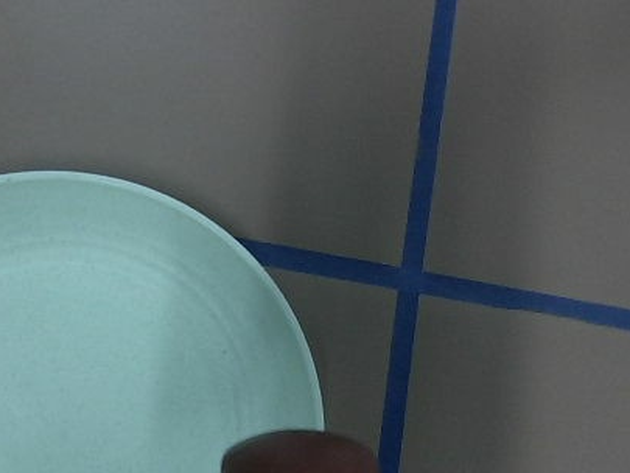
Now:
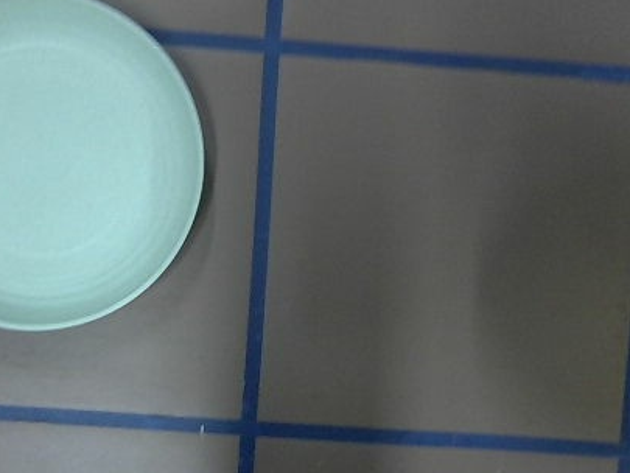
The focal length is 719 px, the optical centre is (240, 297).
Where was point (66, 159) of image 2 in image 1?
[101, 425]
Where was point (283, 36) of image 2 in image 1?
[426, 270]
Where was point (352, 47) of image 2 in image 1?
[515, 292]
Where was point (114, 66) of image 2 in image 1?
[190, 292]
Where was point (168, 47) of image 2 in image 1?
[268, 269]
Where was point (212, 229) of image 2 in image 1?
out of view
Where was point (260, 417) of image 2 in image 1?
out of view
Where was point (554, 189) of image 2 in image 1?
out of view
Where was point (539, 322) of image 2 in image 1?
out of view
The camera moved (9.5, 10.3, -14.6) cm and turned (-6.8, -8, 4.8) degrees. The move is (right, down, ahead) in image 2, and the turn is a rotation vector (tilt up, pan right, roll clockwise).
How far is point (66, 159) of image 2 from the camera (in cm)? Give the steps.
In image 1: (101, 425)
Lens distortion: small
Corrected for the turn = (101, 425) rotated by (6.8, 8, -4.8) degrees = (212, 344)
Parallax in y = 344 - 159 = 185 px
Pixels from centre = 344 - 297 = 47 px
Depth = (focal length * move down - pixels from centre * move ahead) / parallax = (719 * 10.3 - 47 * (-14.6)) / 185 = (7405.7 - (-686.2)) / 185 = 8091.9 / 185 = 43.7 cm
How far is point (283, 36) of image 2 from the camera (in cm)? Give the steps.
In image 1: (426, 270)
Lens distortion: small
Corrected for the turn = (426, 270) rotated by (6.8, 8, -4.8) degrees = (534, 159)
Parallax in x = 534 - 283 = 251 px
Pixels from centre = 534 - 240 = 294 px
Depth = (focal length * move right - pixels from centre * move ahead) / parallax = (719 * 9.5 - 294 * (-14.6)) / 251 = (6830.5 - (-4292.4)) / 251 = 11122.9 / 251 = 44.3 cm
